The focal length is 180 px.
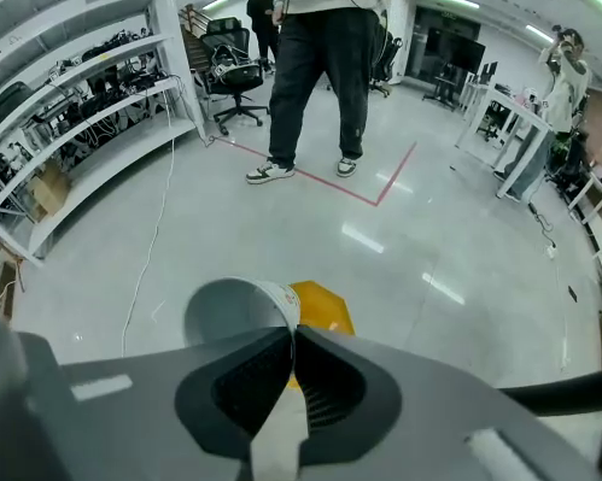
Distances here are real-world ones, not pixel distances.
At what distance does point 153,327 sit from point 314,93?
3.587m

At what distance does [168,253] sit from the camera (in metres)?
0.779

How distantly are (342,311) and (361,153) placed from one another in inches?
41.59

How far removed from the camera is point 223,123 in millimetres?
1735

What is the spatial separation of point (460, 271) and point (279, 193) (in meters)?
1.047

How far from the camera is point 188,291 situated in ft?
2.226

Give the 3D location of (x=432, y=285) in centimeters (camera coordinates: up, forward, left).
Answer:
(-19.8, 69.7, -58.3)

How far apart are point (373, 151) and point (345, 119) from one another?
56.0 centimetres

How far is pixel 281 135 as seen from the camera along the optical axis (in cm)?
96.6

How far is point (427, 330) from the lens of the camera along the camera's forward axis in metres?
0.588

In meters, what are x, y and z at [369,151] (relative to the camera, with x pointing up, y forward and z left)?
(0.726, 1.348, -0.561)

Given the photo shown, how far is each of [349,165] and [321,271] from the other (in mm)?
755

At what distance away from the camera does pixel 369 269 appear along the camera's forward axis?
0.748 metres

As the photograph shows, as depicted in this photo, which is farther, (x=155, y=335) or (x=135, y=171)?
(x=135, y=171)

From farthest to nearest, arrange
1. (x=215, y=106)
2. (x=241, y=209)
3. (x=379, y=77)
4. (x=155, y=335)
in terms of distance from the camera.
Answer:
(x=379, y=77) > (x=215, y=106) > (x=241, y=209) > (x=155, y=335)

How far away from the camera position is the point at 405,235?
85.3 cm

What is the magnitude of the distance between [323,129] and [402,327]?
5.643 feet

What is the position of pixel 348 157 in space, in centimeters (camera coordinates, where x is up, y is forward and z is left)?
(54.7, 111.7, -31.0)

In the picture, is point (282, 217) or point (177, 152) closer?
point (282, 217)

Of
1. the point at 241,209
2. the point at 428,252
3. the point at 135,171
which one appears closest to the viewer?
the point at 428,252

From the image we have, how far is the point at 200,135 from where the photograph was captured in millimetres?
1435

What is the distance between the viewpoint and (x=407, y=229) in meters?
0.874

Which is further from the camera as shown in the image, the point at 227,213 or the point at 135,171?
the point at 135,171
